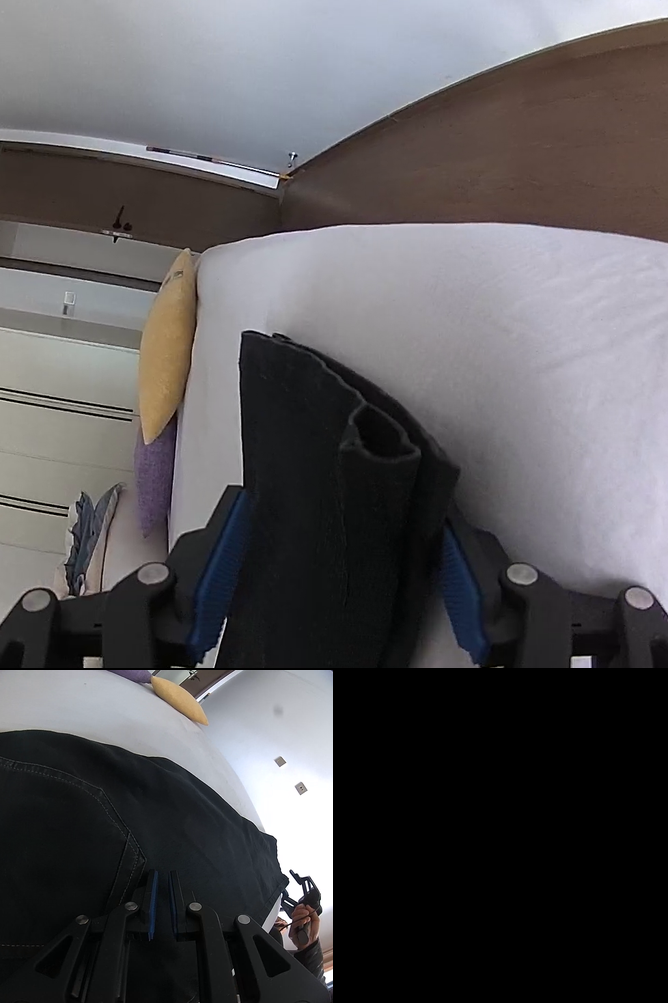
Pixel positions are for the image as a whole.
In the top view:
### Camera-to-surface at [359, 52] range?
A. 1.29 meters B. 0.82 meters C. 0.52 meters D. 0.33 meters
A

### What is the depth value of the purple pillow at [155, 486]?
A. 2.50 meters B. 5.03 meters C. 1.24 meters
C

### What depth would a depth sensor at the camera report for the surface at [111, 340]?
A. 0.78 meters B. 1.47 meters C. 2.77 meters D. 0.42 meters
C

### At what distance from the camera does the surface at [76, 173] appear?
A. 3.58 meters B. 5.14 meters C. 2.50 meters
C

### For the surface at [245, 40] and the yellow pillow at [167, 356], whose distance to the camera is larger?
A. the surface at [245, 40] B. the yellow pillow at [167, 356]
A

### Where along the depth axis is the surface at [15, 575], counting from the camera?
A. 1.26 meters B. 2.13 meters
B

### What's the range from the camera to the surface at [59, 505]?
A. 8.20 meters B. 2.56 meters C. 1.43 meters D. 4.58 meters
B

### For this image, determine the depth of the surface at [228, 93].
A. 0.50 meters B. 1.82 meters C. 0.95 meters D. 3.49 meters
B

